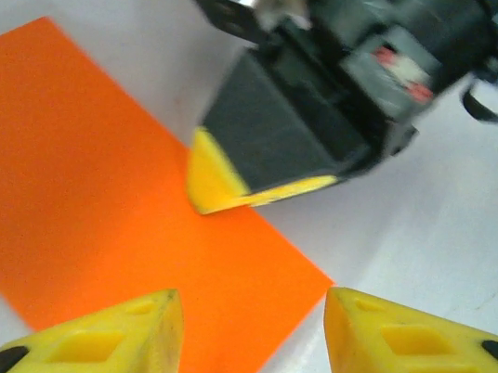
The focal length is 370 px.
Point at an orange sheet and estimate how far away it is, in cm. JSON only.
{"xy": [72, 213], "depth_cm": 16.5}
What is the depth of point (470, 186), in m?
0.26
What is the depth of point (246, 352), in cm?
16.9
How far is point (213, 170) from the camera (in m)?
0.15
